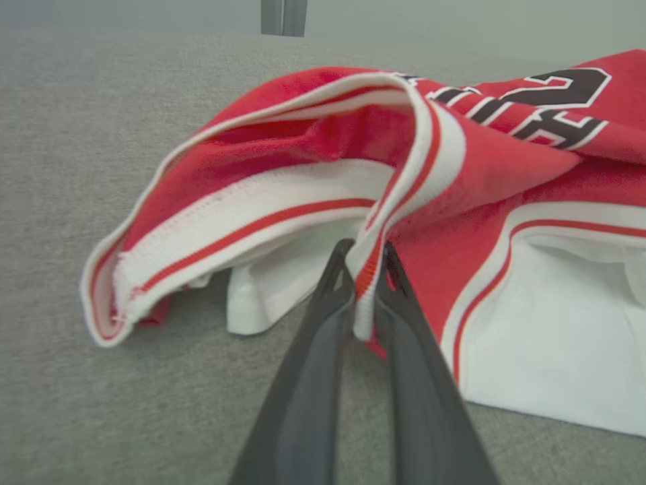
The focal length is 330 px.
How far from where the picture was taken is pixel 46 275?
12.9 centimetres

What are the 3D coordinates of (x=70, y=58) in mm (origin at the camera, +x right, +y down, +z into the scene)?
(-166, -121, 218)

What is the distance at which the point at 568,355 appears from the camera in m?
0.140

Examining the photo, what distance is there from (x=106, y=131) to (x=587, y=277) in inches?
10.46

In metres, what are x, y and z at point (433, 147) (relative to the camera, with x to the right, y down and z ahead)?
(0.032, -0.028, 0.092)

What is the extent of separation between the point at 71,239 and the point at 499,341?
0.607 feet

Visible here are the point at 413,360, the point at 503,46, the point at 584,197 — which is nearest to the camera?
the point at 413,360

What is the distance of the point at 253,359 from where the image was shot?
0.122 meters

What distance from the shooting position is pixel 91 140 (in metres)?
0.172

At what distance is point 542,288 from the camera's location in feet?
0.503

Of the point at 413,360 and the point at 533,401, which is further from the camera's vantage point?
the point at 533,401

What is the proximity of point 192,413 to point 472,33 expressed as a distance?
77.5 cm

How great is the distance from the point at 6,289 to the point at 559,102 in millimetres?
270

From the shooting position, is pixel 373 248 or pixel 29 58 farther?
pixel 29 58

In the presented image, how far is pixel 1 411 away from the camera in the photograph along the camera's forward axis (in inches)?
4.10

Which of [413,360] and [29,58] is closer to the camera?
[413,360]

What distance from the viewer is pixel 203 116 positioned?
0.195m

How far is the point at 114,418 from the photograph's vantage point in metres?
0.107

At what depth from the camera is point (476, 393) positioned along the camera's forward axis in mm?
124

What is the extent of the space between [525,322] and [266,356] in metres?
0.117

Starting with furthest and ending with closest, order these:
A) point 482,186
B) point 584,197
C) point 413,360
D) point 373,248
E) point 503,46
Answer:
1. point 503,46
2. point 584,197
3. point 482,186
4. point 373,248
5. point 413,360

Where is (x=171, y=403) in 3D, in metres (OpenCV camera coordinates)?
(-0.049, 0.052, 0.111)

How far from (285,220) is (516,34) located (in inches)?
31.20
